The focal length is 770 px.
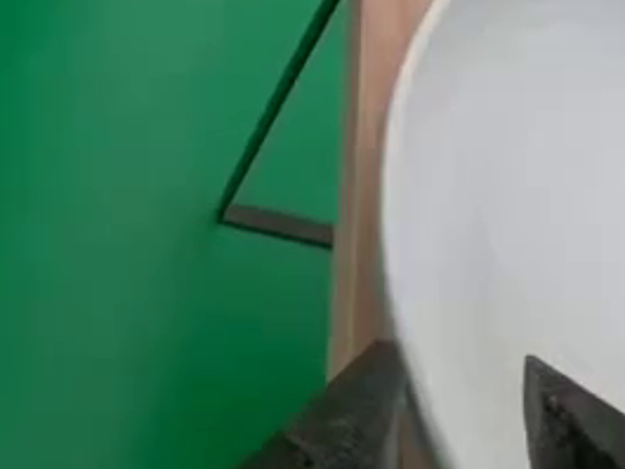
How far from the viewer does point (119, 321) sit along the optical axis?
27.7 centimetres

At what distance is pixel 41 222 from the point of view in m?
0.284

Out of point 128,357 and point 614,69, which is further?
point 128,357

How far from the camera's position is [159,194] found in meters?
0.306

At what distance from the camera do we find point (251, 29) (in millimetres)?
363

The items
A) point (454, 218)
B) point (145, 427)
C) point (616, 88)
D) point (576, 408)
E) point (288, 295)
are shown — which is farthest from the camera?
point (288, 295)

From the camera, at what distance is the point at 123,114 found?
31.7 centimetres

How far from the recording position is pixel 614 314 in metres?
0.167

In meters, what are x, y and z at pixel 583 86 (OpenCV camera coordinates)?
(0.067, -0.036, 0.182)

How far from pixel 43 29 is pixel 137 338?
13.8 cm

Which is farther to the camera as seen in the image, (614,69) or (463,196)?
(614,69)

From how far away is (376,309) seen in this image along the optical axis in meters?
0.144

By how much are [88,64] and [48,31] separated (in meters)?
0.021

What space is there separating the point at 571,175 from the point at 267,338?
151mm

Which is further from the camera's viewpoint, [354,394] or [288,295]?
[288,295]

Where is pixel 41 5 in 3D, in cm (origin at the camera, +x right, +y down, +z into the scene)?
(-11.2, -9.5, 32.8)

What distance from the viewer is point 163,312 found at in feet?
0.932

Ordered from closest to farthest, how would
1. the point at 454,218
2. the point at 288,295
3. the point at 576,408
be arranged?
the point at 576,408 → the point at 454,218 → the point at 288,295

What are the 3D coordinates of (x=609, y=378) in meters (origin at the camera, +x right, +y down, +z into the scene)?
(0.064, 0.031, 0.159)

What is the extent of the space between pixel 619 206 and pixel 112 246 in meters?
0.185

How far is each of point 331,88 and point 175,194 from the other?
100 mm

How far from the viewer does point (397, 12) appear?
186 millimetres
